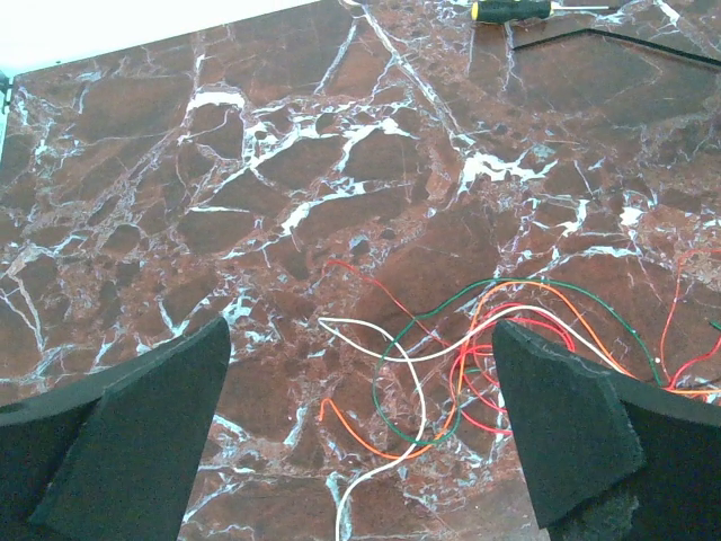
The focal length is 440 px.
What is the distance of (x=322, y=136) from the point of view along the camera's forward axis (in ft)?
1.417

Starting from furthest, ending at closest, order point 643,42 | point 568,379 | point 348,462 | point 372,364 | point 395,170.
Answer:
point 643,42, point 395,170, point 372,364, point 348,462, point 568,379

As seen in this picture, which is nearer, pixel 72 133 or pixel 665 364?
pixel 665 364

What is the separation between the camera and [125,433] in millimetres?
87

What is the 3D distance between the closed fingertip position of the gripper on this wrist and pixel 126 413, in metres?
0.075

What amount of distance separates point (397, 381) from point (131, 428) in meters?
0.254

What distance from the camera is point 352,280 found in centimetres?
36.5

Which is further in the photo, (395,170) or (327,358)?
(395,170)

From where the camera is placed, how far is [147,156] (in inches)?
17.42

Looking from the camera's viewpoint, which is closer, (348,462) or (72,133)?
(348,462)

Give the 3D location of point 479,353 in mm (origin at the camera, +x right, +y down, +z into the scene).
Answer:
(88, 60, 328)

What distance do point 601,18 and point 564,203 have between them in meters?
0.243

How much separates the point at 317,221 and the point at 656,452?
342 mm

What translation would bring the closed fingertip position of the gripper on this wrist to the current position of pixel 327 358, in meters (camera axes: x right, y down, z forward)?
(-0.020, 0.049, 0.190)

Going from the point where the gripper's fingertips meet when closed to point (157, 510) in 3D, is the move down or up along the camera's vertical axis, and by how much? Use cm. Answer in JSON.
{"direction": "down", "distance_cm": 3.7}

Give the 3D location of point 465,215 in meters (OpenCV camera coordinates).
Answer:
(0.090, -0.049, 0.380)

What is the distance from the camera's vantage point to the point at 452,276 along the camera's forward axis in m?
0.358

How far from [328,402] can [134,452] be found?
0.244m

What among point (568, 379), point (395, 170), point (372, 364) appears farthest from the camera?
point (395, 170)

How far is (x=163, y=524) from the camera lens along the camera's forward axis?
104mm

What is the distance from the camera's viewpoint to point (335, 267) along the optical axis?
371 mm

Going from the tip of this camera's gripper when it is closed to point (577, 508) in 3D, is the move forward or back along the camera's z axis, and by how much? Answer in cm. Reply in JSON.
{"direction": "back", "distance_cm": 5.6}

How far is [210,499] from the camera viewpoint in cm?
30.6

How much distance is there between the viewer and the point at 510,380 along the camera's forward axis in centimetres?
13.7

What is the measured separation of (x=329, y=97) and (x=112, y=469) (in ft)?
1.408

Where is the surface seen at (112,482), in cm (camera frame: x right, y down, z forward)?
(-4.7, 4.0, 8.2)

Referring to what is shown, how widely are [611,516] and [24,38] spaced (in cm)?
69.5
